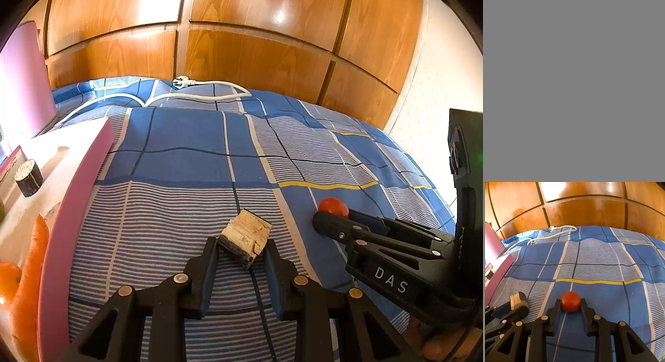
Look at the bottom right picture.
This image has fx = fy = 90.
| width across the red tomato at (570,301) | 2.6 cm |
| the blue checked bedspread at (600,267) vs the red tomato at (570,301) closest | the red tomato |
